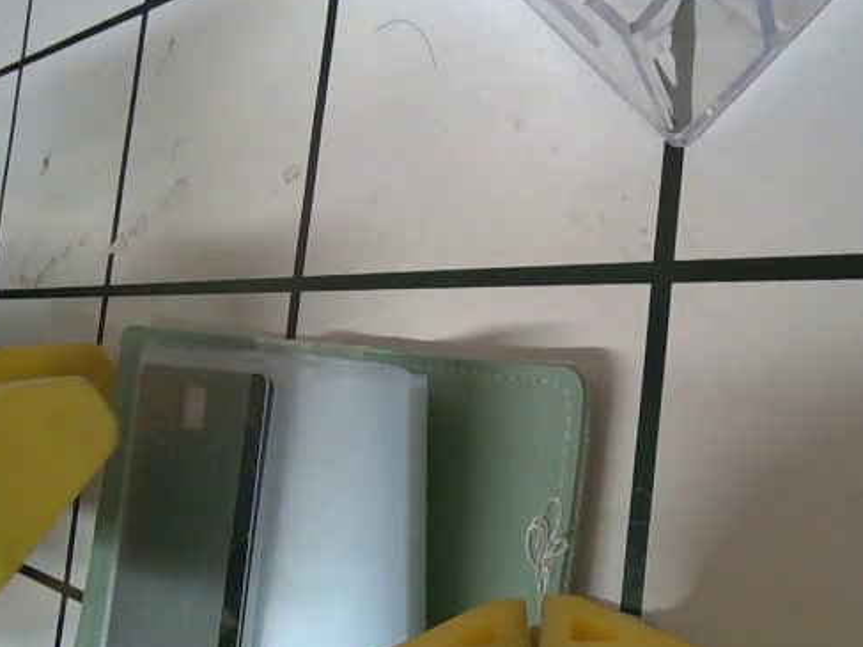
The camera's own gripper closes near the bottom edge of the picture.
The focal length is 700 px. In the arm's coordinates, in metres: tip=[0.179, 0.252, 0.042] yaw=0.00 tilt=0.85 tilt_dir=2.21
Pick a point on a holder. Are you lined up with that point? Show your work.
Holder: pixel (697, 20)
Where the gripper would land, going straight down: (641, 608)
Error right in the image ≈ 0.019 m
Error up in the image ≈ 0.104 m
Image right, in the arm's axes = (cos(yaw), sin(yaw)) = (cos(0.00), sin(0.00)) = (1.000, 0.000)
Image up, in the arm's axes = (-sin(yaw), cos(yaw)) = (0.000, 1.000)
Move = error right × image right + error up × image up = 0.019 × (1.000, 0.000) + 0.104 × (0.000, 1.000) = (0.019, 0.104) m
Goal = tip + move = (0.179, 0.252) + (0.019, 0.104) = (0.198, 0.356) m
Distance to move = √(0.019² + 0.104²) = 0.106 m
Lined up (within 0.02 m)? 0.106 ≥ 0.02, so no
